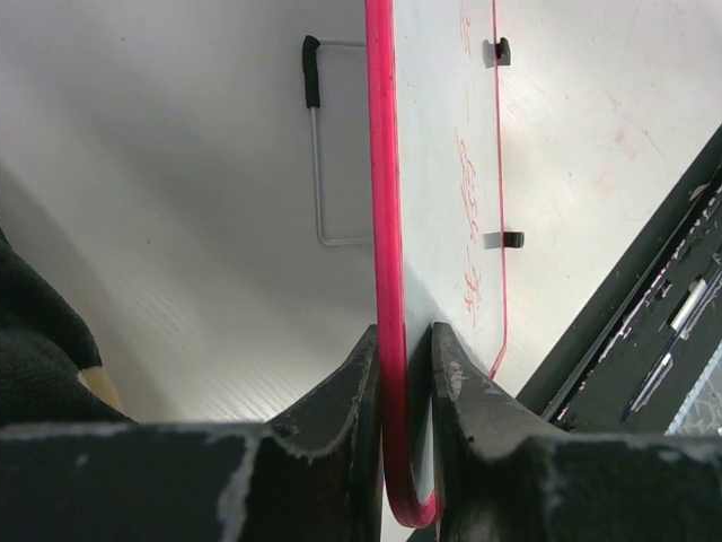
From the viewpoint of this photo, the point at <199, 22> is 34 cm away.
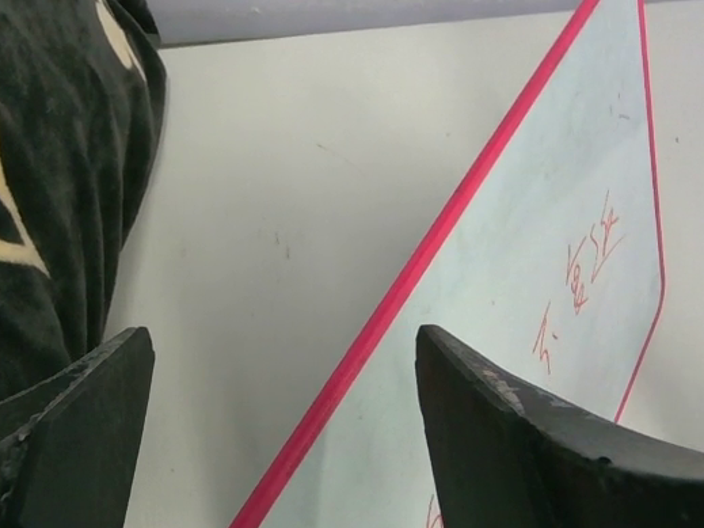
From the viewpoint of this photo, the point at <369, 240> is 51 cm away.
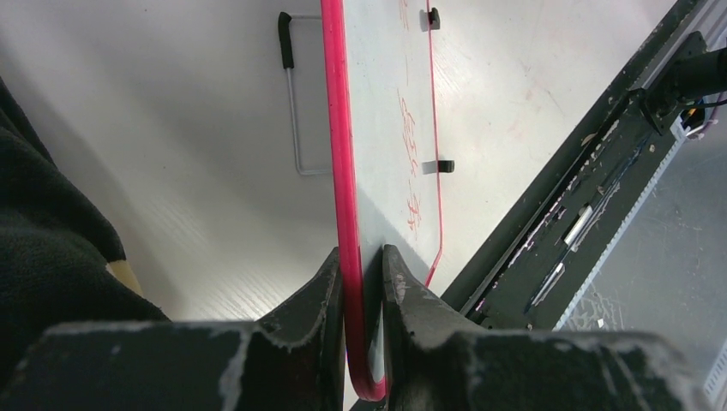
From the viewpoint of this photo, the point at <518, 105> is 46 cm away.
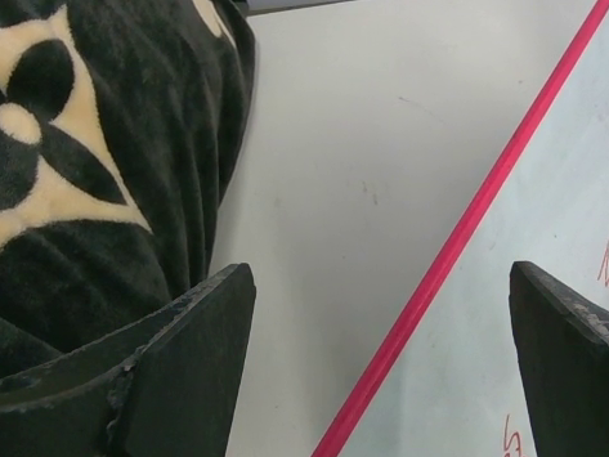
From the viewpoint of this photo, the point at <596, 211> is 27 cm away.
